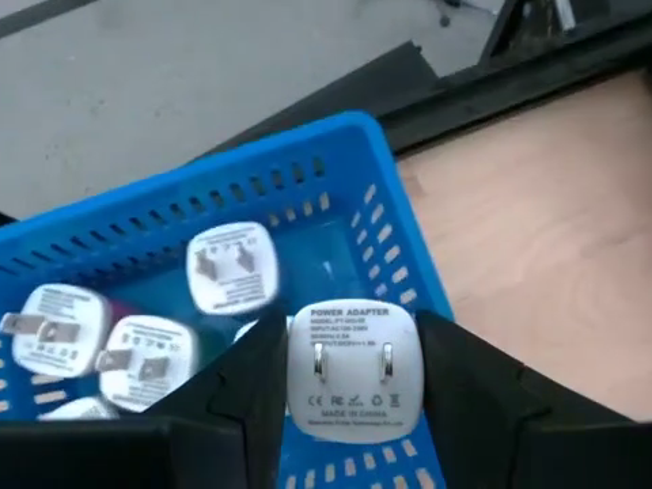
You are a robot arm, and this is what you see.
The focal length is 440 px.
The white power adapter at (351, 366) closer than 2 in to the lens?
1: No
2: Yes
Answer:
1
For my depth test, please say which of the spot at (76, 231) and the spot at (580, 230) is the farther object.
1: the spot at (580, 230)
2: the spot at (76, 231)
Answer:
1
What is the distance between the camera and the spot at (272, 78)?
1: 47.7 in
2: 33.0 in
3: 22.8 in
4: 15.8 in
Answer:
1
